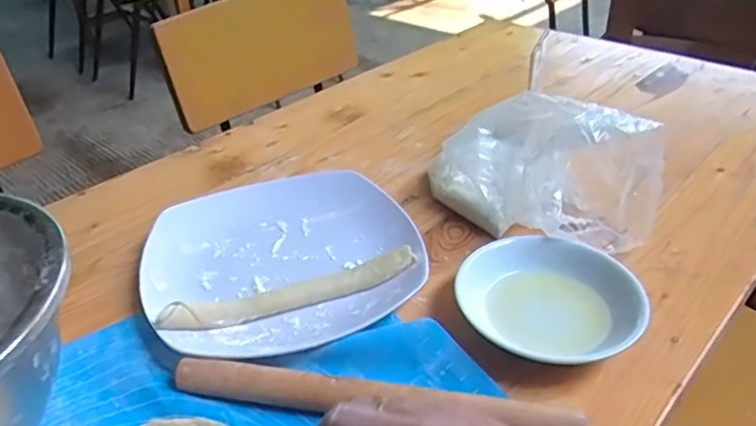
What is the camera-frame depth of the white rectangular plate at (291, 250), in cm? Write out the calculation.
Opposite edges: (139, 297), (422, 237)
Real size across the line of sight ~ 25.7 cm
Apparent size = sqrt((422 - 139)**2 + (297 - 237)**2) = 289 px
Focal length ~ 600 px
Depth = focal length * real size / apparent size = 600 * 25.7 / 289 = 53.4 cm
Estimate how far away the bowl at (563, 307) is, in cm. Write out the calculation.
Opposite edges: (453, 284), (650, 316)
Real size across the line of sight ~ 15.2 cm
Apparent size = sqrt((650 - 453)**2 + (316 - 284)**2) = 200 px
Depth = focal length * real size / apparent size = 600 * 15.2 / 200 = 45.6 cm
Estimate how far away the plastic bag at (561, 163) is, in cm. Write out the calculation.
Opposite edges: (434, 160), (661, 192)
Real size across the line of sight ~ 21.7 cm
Apparent size = sqrt((661 - 434)**2 + (192 - 160)**2) = 229 px
Depth = focal length * real size / apparent size = 600 * 21.7 / 229 = 56.9 cm
